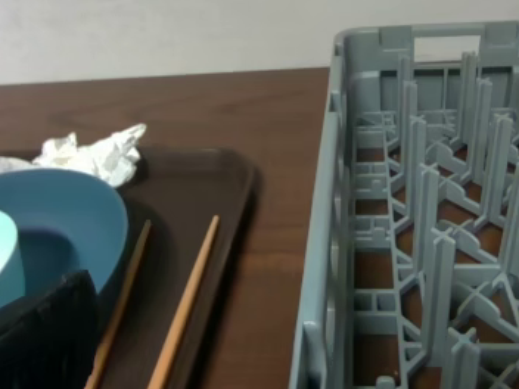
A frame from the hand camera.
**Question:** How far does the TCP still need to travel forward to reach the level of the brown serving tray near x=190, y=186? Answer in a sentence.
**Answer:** Counting only the direction the gripper points, the brown serving tray near x=190, y=186 is ahead of the jaw tips by 28 cm.

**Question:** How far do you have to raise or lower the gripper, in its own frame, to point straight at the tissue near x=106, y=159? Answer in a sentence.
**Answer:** The gripper's vertical error to the tissue near x=106, y=159, expressed in its own frame, is 12 cm down.

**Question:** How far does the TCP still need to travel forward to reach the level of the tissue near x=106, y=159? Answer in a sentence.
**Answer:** Counting only the direction the gripper points, the tissue near x=106, y=159 is ahead of the jaw tips by 29 cm.

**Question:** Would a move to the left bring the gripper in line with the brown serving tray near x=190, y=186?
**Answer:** yes

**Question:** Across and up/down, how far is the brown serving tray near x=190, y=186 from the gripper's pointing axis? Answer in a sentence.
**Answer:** To line the gripper up with the brown serving tray near x=190, y=186 in its own frame, it should move 11 cm left and 14 cm down.

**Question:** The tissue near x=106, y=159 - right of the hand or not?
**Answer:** no

